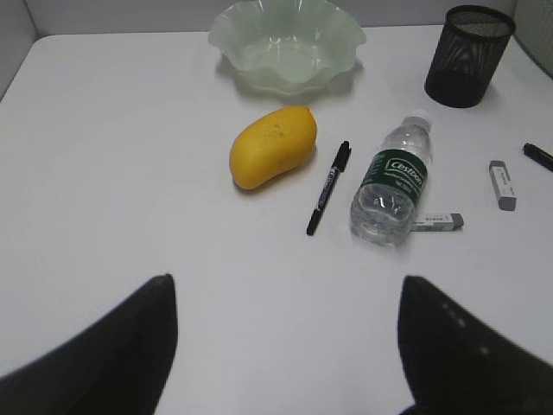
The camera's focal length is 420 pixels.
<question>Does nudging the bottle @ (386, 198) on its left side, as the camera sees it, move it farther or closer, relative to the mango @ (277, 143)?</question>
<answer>farther</answer>
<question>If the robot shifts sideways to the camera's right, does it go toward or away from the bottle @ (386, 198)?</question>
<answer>toward</answer>
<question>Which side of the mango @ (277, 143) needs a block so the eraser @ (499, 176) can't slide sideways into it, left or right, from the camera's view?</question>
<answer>right</answer>
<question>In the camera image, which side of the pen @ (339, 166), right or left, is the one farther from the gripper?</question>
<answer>right</answer>
